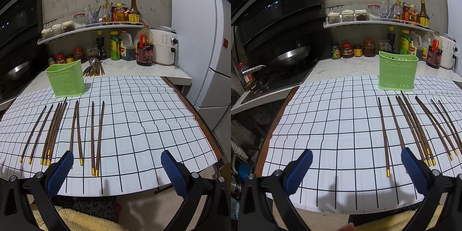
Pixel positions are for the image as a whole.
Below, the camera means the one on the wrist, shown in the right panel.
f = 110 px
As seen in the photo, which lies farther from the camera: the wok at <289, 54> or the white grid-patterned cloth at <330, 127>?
The wok.
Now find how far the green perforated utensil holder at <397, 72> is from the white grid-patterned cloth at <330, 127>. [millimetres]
289 millimetres.
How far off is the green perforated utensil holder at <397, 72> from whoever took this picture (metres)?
0.332 metres.
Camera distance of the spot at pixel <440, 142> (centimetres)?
20.3 centimetres.
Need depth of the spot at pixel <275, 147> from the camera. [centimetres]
26.8 centimetres.
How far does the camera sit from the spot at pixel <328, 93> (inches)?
16.1 inches.
